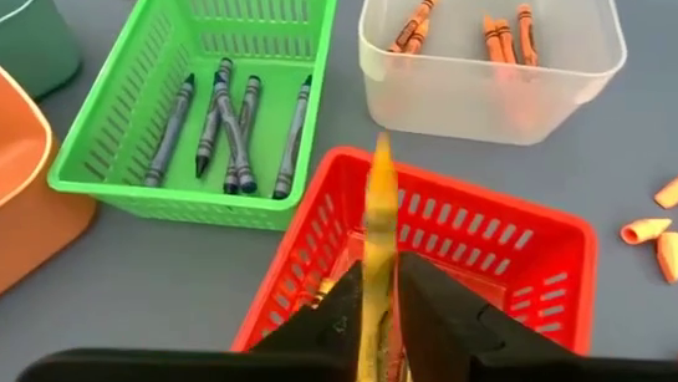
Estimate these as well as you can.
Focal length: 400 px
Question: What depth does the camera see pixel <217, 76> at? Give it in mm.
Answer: About 256 mm

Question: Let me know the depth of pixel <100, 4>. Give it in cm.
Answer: About 31.5 cm

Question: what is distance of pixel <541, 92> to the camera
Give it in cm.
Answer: About 19.8 cm

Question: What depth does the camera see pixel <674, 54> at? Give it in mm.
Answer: About 278 mm

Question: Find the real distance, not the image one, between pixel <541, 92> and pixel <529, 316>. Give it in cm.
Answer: About 10.6 cm

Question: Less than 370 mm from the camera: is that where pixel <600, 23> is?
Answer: Yes

